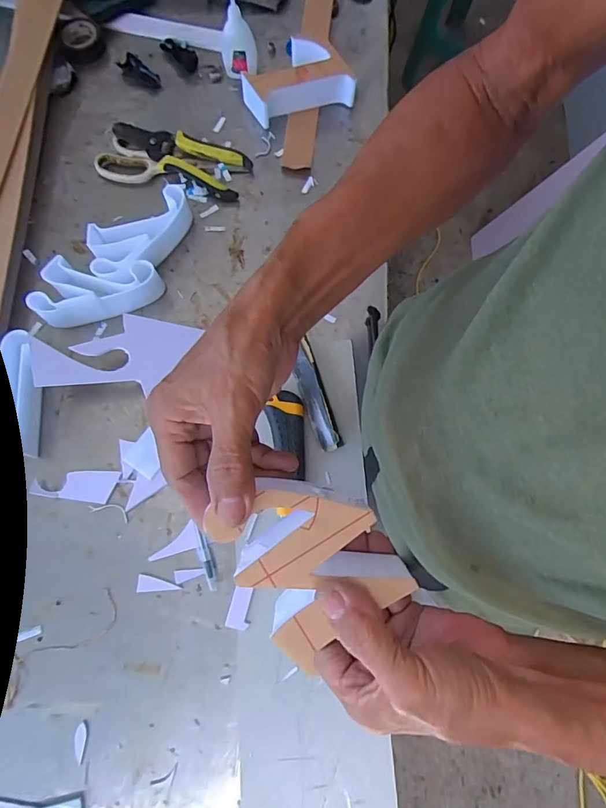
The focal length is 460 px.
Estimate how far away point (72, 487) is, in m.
0.48
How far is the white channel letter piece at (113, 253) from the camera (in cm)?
52.8
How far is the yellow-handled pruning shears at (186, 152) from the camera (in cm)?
57.9
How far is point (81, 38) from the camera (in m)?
0.62
